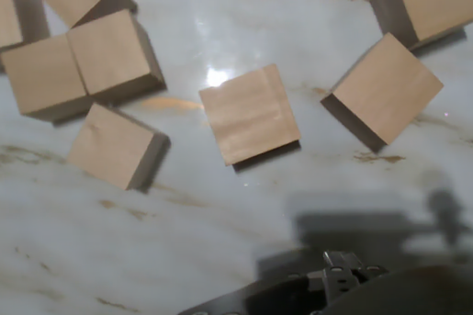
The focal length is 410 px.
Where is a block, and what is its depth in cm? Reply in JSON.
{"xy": [247, 106], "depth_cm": 30.5}
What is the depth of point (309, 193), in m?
0.366
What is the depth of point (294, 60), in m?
0.362
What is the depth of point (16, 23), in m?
0.307
